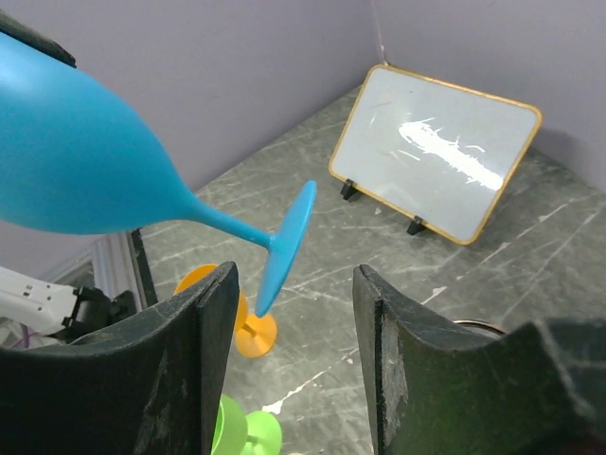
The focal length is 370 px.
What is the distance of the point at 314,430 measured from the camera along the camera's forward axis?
1.624 ft

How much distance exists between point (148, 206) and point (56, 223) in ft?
0.126

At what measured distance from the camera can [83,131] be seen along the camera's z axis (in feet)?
0.493

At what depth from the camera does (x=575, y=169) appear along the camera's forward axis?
0.569 m

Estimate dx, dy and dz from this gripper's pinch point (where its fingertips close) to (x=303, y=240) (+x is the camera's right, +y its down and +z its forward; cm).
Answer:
(-0.9, 1.1, 52.5)

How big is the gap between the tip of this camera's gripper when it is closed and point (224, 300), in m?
0.053

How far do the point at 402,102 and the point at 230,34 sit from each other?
0.353 m

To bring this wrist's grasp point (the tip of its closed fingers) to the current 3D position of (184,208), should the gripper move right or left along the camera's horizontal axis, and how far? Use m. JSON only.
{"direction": "left", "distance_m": 0.061}

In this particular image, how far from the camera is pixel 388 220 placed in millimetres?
638

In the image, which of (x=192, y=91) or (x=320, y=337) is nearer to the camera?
(x=320, y=337)

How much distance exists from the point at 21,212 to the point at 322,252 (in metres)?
0.515

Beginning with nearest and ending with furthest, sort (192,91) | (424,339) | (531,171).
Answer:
(424,339) → (531,171) → (192,91)

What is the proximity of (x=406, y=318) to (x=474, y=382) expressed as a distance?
0.044 meters

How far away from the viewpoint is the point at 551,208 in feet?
1.830

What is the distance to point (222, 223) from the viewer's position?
0.663ft

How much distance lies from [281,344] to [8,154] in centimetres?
49.3

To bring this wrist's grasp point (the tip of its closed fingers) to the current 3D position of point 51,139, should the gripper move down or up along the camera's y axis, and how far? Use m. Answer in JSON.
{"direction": "up", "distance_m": 0.050}

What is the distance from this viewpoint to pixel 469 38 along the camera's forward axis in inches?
23.91

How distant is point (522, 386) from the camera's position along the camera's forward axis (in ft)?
0.117

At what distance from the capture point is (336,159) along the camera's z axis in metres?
0.697

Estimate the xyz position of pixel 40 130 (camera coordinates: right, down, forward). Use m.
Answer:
(-0.104, -0.036, 0.142)

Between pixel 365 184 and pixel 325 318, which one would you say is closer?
pixel 325 318

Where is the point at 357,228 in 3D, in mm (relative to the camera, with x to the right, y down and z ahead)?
(82, 7, 650)

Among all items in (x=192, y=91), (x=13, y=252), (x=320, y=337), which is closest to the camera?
(x=320, y=337)

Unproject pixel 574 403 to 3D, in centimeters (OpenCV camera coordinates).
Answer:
(2.2, 1.5, 3.1)

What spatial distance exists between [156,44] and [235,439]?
636 mm

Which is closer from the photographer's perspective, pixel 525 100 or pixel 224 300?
pixel 224 300
